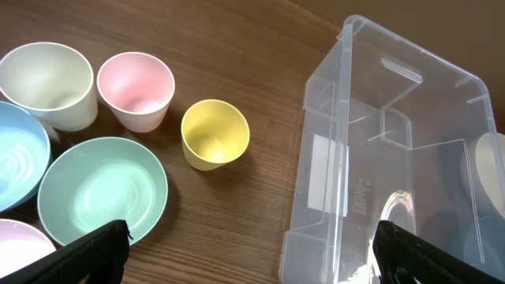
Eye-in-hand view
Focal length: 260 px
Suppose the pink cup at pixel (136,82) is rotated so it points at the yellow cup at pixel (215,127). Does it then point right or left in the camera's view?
right

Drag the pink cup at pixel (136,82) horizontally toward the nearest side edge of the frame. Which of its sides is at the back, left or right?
right

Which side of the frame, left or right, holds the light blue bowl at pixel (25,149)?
left

